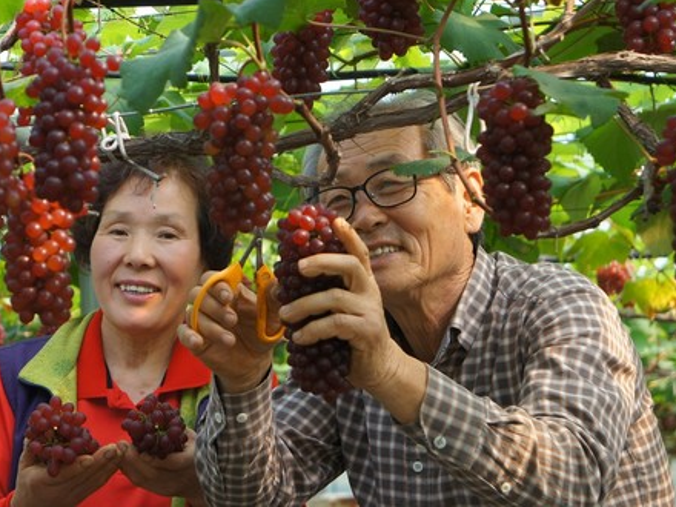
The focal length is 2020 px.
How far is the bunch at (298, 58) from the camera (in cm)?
230.0
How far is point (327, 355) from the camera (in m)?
1.826
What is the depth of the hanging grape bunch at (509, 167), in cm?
192.0
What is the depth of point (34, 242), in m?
2.023
